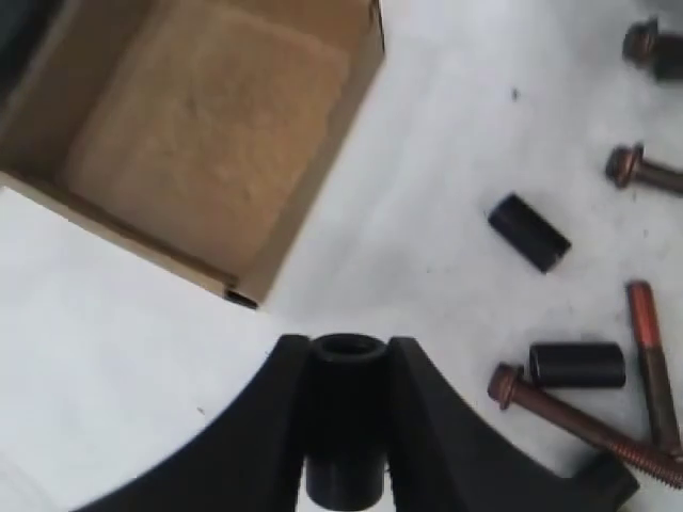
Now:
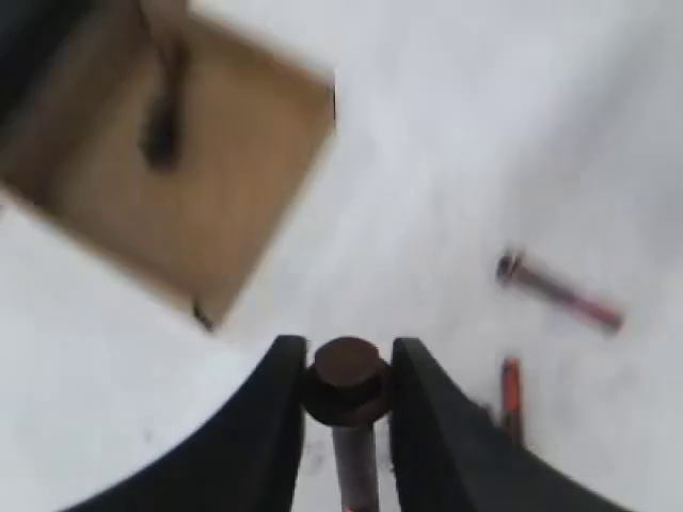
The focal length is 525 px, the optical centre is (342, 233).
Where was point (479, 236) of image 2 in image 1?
[579, 134]
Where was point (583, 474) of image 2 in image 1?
out of view
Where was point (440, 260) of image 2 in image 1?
[527, 173]
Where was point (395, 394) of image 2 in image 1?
on the gripper
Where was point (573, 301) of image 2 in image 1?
out of view
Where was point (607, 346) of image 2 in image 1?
out of view
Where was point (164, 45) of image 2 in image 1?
out of view
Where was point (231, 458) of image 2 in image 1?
on the gripper
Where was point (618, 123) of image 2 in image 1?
out of view
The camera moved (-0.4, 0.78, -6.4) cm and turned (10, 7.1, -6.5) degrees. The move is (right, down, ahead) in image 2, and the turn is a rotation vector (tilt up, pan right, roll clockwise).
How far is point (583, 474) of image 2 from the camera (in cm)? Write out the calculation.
Same point in image 1: out of view, so can't triangulate
Depth by eye ≈ 28.0 cm
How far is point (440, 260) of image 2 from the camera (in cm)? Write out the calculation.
Same point in image 1: (527, 173)
Lens distortion: small
With the camera's turn undone = (527, 173) rotated by (-10, -7.1, 6.5) degrees = (457, 282)
Parallax in y = 282 - 260 = 22 px
Pixels from centre = 282 - 233 = 49 px
Depth = (focal length * move down - pixels from centre * move ahead) / parallax = (525 * 0.78 - 49 * (-6.4)) / 22 = (409.5 - (-313.6)) / 22 = 723.1 / 22 = 32.9 cm
